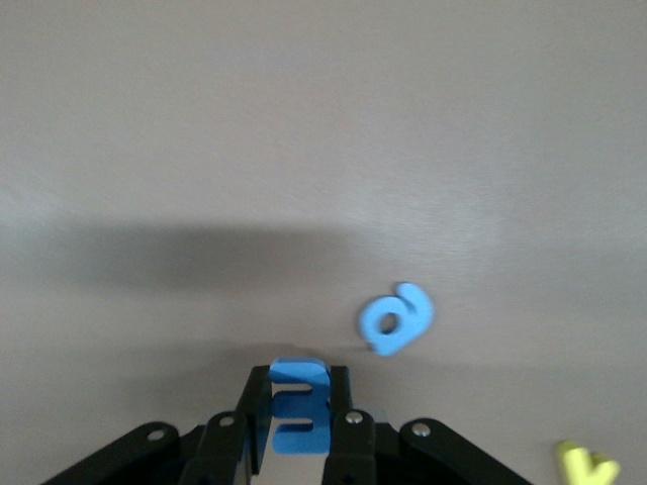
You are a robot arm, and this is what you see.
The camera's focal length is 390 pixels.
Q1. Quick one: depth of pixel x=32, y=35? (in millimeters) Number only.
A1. 182

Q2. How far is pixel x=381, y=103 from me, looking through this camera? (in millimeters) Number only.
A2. 186

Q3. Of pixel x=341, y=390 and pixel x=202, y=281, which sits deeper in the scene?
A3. pixel x=202, y=281

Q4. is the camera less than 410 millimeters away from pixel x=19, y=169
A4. yep

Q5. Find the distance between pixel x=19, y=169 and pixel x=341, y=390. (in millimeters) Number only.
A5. 177

